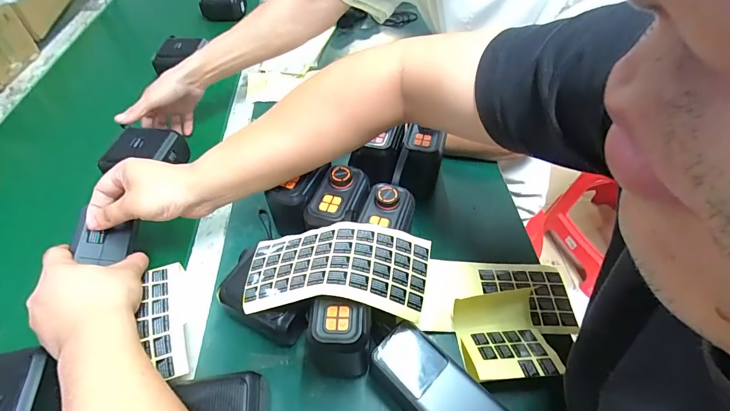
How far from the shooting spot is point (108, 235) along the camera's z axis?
38.5 cm

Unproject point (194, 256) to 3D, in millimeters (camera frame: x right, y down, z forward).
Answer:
(-217, 65, 461)

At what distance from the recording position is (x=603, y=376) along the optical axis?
0.237 m

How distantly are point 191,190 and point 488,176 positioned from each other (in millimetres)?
432

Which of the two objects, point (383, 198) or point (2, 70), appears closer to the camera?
point (383, 198)

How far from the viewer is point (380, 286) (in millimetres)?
330

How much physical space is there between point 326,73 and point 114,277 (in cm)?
26.8

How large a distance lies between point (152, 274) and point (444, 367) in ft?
1.017

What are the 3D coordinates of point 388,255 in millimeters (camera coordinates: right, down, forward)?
(23, 49, 351)

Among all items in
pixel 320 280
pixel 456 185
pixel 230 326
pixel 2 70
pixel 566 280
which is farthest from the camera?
pixel 566 280

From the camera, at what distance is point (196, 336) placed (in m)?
0.395

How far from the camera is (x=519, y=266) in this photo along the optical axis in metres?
0.439

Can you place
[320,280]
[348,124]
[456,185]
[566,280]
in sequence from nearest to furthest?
[320,280] < [348,124] < [456,185] < [566,280]

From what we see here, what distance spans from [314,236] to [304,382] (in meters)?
0.146

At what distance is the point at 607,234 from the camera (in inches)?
52.79

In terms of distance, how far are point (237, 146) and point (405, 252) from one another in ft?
0.653

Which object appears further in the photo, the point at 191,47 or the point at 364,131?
the point at 191,47

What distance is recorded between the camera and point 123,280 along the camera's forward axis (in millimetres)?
328

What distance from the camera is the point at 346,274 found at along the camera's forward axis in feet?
1.070

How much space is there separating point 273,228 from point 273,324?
0.156 m

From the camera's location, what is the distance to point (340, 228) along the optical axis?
0.366m

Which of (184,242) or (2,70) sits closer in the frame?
(184,242)

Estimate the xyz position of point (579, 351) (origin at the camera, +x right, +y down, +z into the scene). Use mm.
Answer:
(156, 106, 263)
